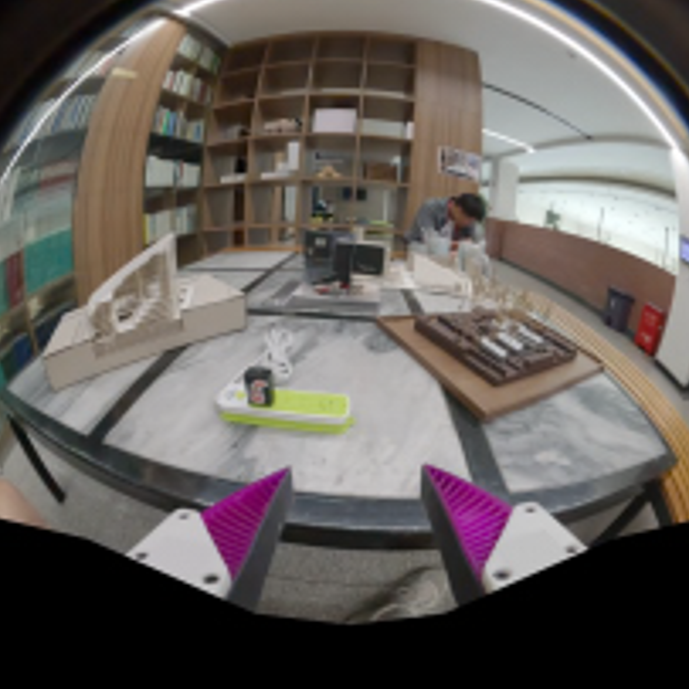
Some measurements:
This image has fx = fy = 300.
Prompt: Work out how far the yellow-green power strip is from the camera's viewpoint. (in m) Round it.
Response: roughly 0.40 m

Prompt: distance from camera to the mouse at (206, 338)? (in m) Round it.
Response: not visible

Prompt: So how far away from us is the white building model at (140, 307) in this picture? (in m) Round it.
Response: roughly 0.56 m

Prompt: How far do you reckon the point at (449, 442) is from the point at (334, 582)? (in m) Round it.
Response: roughly 0.49 m

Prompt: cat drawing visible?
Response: nope

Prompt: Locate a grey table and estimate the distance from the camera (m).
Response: (378, 368), 0.59 m

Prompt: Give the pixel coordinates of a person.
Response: (470, 222)

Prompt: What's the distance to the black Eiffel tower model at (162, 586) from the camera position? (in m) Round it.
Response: not in view

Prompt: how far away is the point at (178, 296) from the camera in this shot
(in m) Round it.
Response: roughly 0.67 m

